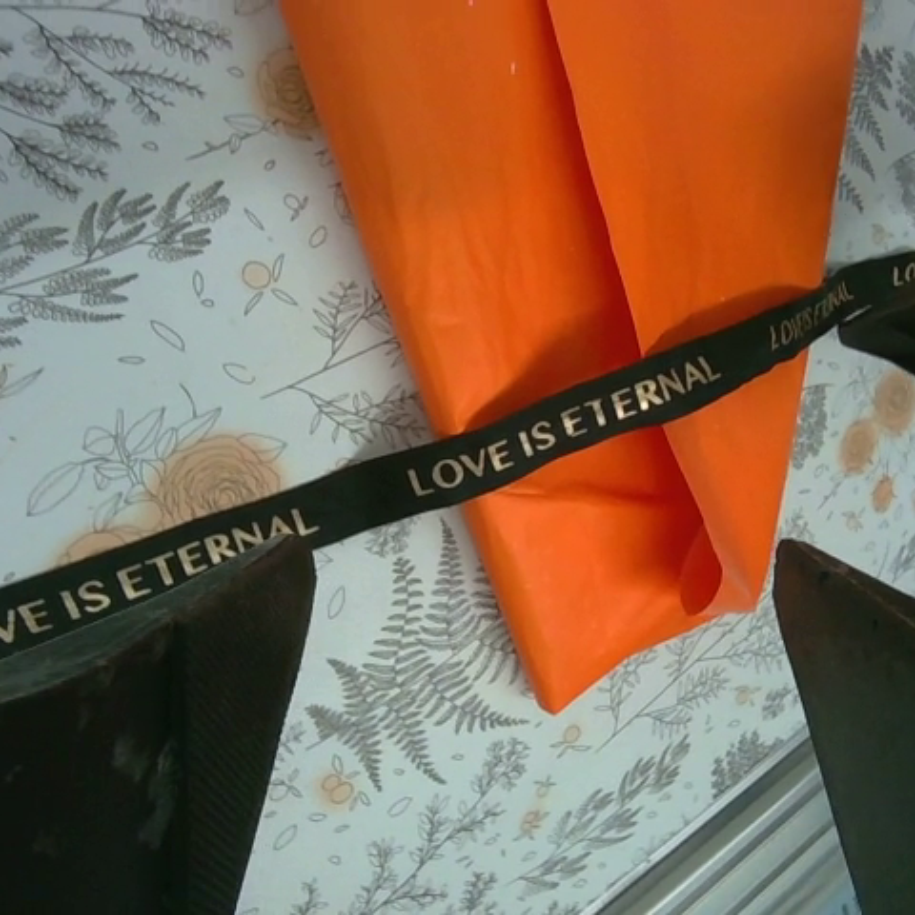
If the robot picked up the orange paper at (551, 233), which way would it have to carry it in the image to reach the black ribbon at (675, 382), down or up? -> down
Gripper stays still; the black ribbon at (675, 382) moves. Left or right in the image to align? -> left
